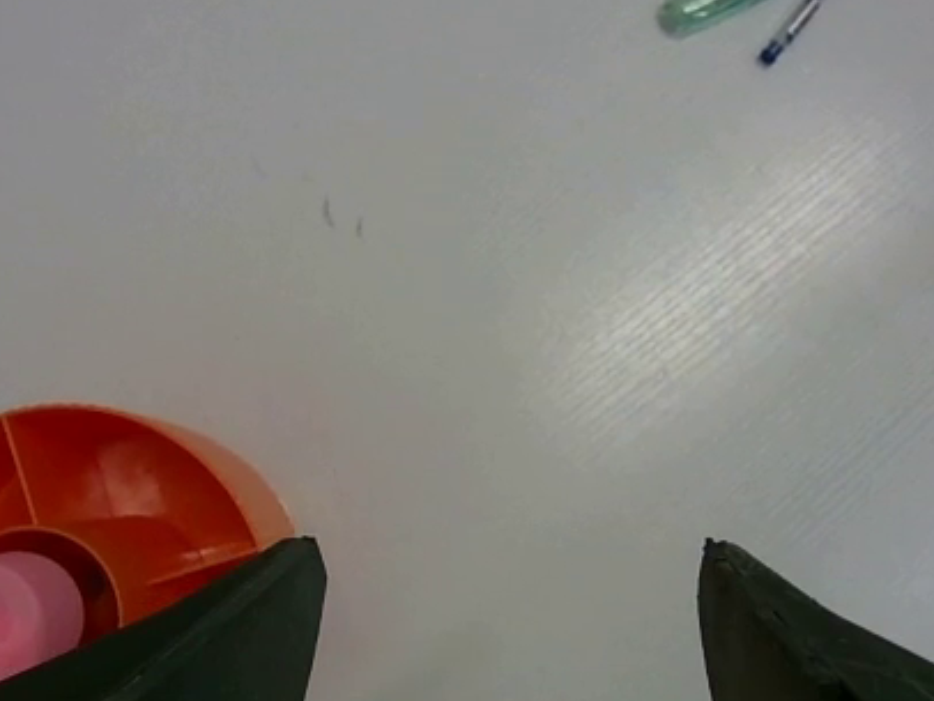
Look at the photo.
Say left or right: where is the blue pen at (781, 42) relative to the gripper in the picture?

right

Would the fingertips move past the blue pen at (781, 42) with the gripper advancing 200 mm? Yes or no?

no

